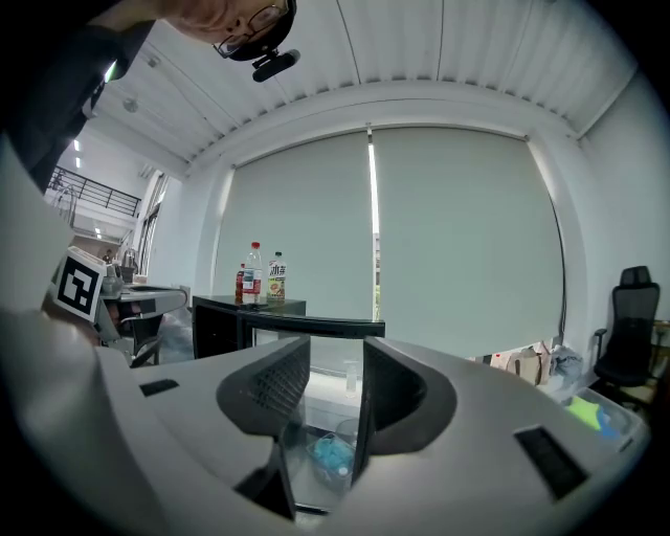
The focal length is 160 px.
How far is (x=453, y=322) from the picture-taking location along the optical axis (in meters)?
0.872

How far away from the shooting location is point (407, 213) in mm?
1059

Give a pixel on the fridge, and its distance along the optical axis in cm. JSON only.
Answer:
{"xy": [217, 331], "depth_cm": 58.5}

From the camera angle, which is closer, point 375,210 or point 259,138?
point 375,210

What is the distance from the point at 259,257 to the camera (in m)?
0.568

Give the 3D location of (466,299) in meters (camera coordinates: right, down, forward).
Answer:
(0.847, 0.259, 0.870)

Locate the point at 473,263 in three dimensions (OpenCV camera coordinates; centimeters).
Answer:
(91.5, 1.5, 88.4)

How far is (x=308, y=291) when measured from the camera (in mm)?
1193

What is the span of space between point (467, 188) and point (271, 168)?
1.864 metres

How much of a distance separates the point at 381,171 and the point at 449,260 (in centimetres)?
85.2

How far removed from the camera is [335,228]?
1.198 meters

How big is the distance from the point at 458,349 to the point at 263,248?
174.2 centimetres

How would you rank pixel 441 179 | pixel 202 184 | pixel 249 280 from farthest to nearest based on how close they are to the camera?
pixel 202 184 > pixel 441 179 > pixel 249 280

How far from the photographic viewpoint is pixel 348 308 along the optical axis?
108.9 cm

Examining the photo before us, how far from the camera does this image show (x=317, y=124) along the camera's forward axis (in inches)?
50.00

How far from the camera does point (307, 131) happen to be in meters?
1.330

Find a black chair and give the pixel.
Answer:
(632,336)

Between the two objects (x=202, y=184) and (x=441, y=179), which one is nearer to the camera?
(x=441, y=179)

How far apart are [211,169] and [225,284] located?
5.065 feet

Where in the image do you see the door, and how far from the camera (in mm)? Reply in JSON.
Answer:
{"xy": [313, 327], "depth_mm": 357}
